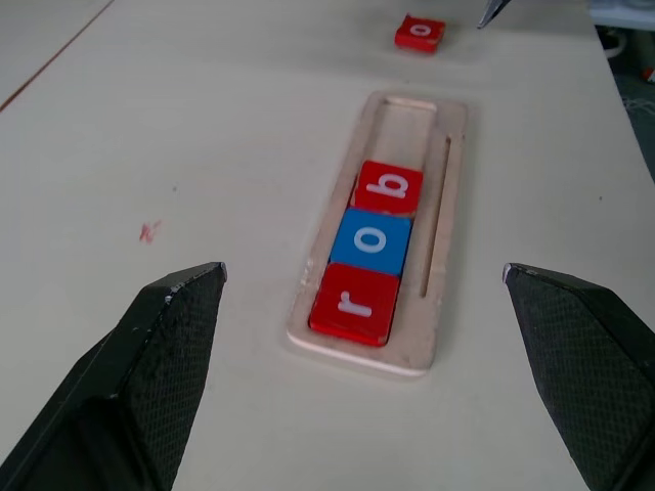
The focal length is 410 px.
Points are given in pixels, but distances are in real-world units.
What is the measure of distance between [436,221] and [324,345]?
81 millimetres

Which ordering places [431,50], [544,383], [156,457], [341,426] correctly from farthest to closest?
1. [431,50]
2. [341,426]
3. [544,383]
4. [156,457]

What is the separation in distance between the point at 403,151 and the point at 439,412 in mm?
132

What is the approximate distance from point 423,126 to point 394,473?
0.176m

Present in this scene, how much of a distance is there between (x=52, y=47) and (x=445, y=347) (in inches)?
12.12

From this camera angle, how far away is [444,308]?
0.171 metres

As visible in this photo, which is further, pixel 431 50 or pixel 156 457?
pixel 431 50

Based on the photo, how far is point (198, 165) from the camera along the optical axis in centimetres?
21.2

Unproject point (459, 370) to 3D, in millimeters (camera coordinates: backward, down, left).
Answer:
(-156, 48, -50)

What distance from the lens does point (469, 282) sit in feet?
0.581

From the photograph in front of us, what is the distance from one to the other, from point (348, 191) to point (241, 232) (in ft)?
0.184

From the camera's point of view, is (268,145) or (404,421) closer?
(404,421)

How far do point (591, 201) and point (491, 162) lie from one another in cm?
5.3

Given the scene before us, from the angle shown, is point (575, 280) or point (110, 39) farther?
point (110, 39)

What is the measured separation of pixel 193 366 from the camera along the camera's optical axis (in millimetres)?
80

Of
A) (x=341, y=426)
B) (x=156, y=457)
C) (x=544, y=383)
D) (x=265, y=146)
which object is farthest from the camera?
(x=265, y=146)

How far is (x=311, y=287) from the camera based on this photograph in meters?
0.171

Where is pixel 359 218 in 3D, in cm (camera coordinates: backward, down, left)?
(-18.8, -1.3, -1.4)

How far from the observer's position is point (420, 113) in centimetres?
23.7

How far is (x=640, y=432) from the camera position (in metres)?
0.060

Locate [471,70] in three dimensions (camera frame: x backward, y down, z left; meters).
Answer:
(-0.266, -0.117, -0.094)

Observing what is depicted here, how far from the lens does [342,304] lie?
0.536ft

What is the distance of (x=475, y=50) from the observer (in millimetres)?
279
